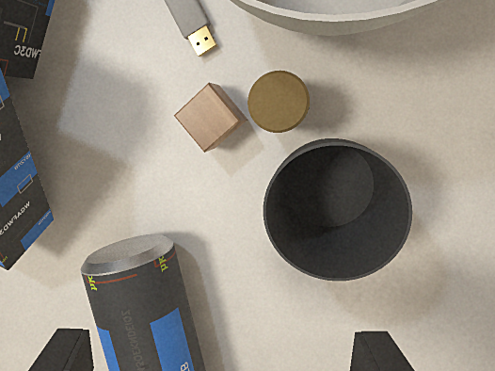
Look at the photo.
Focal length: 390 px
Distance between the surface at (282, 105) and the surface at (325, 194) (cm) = 7 centimetres
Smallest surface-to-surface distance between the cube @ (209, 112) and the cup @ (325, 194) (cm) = 3 centimetres
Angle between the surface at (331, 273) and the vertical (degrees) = 1 degree
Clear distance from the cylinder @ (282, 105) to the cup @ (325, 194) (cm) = 1 centimetre
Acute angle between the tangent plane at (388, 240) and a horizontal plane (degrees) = 89 degrees
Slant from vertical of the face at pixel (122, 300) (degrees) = 78 degrees
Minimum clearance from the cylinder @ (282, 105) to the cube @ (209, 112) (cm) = 1 centimetre
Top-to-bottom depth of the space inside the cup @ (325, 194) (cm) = 6 centimetres
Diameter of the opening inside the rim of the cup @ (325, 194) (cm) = 5 centimetres
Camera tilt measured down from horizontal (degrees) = 76 degrees
